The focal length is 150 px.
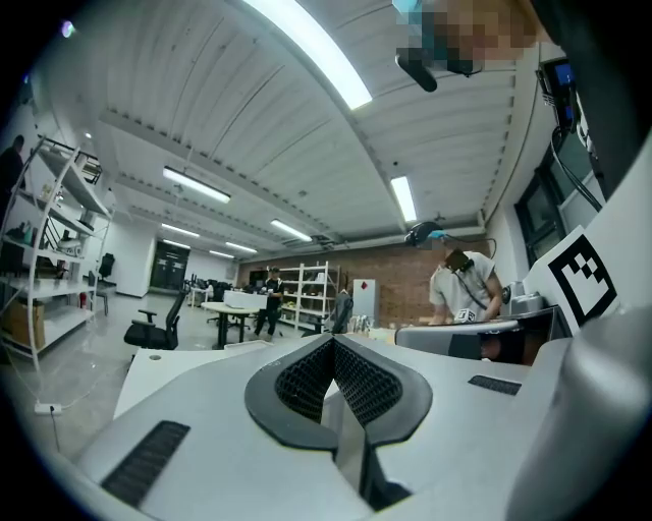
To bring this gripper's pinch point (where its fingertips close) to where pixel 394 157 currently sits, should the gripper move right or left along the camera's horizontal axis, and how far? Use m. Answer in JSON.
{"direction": "right", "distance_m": 0.836}

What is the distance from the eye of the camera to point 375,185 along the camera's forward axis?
2.344 m

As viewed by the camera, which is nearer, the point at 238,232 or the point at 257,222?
the point at 257,222

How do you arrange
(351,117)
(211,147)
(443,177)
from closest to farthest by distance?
(351,117)
(211,147)
(443,177)

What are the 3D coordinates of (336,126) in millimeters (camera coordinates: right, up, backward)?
(72, 1465, -1396)

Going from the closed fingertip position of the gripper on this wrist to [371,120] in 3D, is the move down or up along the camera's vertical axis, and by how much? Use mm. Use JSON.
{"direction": "up", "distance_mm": 1524}

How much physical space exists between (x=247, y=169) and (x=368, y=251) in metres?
3.419

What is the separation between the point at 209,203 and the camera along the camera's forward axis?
2.974 metres

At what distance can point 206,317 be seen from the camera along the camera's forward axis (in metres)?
3.592

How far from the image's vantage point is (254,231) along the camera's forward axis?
14.360ft

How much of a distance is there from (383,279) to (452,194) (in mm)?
2449

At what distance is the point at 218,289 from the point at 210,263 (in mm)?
2311

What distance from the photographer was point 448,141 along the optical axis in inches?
50.81

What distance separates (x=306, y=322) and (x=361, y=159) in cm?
438.9

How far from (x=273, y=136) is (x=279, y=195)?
4.316ft

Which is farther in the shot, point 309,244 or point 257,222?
point 309,244

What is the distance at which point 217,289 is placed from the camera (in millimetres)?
3800

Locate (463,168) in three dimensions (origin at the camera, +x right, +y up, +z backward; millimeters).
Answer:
(1881, 1288, -1591)

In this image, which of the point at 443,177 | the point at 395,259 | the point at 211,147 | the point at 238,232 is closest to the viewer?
the point at 211,147

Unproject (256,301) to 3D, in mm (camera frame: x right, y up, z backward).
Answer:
(-1275, -740, -2466)

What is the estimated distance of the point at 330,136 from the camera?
1.534 meters

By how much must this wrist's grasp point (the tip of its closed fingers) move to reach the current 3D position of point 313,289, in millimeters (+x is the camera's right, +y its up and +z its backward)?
(-526, -890, -4569)

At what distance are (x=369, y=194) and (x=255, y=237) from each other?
4.251m

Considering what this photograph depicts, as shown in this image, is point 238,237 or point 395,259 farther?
point 238,237

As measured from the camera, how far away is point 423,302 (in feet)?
10.299

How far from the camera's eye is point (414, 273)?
340.4 cm

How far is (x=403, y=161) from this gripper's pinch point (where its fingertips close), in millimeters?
2351
